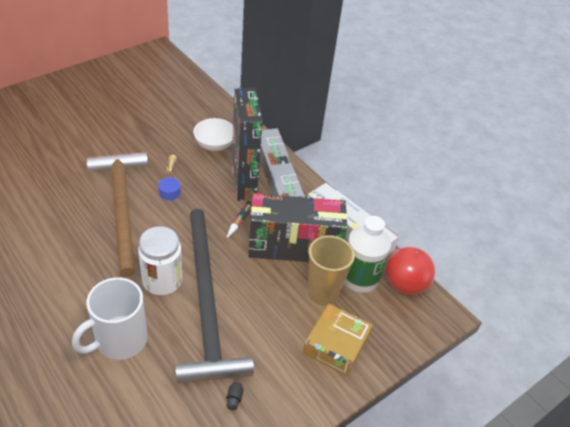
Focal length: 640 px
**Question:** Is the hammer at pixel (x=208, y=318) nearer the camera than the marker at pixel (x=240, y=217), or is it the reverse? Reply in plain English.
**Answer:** Of the hammer at pixel (x=208, y=318) and the marker at pixel (x=240, y=217), the shallower in depth is the hammer.

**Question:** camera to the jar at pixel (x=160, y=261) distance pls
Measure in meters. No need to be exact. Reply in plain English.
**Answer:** The estimated depth of the jar at pixel (x=160, y=261) from the camera is 0.96 metres.

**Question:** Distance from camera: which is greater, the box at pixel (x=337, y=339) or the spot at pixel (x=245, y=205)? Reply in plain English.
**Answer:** Between the box at pixel (x=337, y=339) and the spot at pixel (x=245, y=205), the more distant from the lens is the spot at pixel (x=245, y=205).

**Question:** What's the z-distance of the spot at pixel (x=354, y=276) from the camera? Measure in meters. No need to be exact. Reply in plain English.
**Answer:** From the viewpoint of this photo, the spot at pixel (x=354, y=276) is 1.04 metres away.

